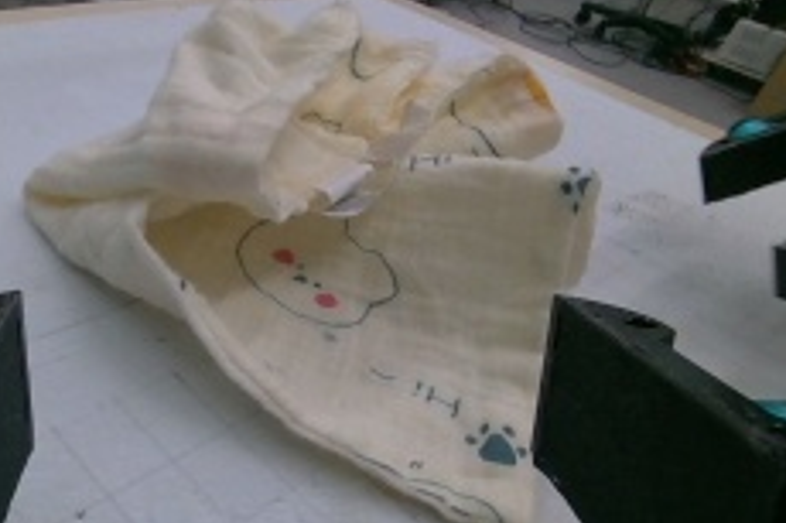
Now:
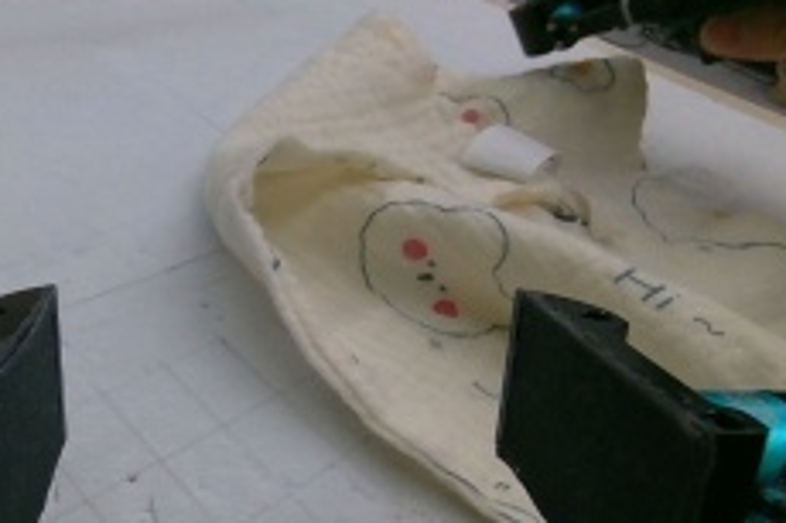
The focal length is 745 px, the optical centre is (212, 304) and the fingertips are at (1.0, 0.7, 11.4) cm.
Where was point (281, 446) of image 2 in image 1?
[230, 478]
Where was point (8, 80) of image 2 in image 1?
out of view
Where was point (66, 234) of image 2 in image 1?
[27, 270]
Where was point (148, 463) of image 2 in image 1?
[97, 499]
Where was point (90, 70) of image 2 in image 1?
[59, 103]
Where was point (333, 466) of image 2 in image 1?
[280, 499]
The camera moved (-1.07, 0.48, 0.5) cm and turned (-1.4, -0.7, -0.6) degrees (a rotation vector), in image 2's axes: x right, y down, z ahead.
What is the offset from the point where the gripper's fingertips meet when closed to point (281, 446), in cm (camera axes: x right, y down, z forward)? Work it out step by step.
Same point in image 1: (230, 478)
Lens distortion: small
With the camera's turn undone = (230, 478) rotated by (1.4, 0.7, 0.6) degrees = (237, 459)
Disparity in x = 237 - 281 = -44 px
Pixels from centre = 237 - 212 = 25 px
Depth = (focal length × move right - pixels from centre × move ahead) / disparity = (745 × (-1.07) - 25 × 0.5) / (-44) = (-797.15 - 12.5) / (-44) = -809.65 / (-44) = 18.4 cm
Right of the camera = (x - centre x) × depth / focal length = (281 - 212) × 18.4 / 745 = 1.7 cm
Down from the camera = (y - centre y) × depth / focal length = (446 - 304) × 18.4 / 745 = 3.5 cm
Offset = (right, down, depth) - fingertips = (1.7, 3.5, 18.4) - (1.0, 0.7, 11.4) = (0.7, 2.8, 7.0) cm
Between the fingers? no
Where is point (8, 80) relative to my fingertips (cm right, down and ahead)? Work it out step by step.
Same point in image 1: out of view, so can't triangulate
Depth ≈ 31.2 cm
Right of the camera = (x - centre x) × depth / focal length = (8 - 212) × 31.2 / 745 = -8.5 cm
Down from the camera = (y - centre y) × depth / focal length = (80 - 304) × 31.2 / 745 = -9.4 cm
Offset = (right, down, depth) - fingertips = (-8.5, -9.4, 31.2) - (1.0, 0.7, 11.4) = (-9.5, -10.1, 19.8) cm
Between the fingers? no
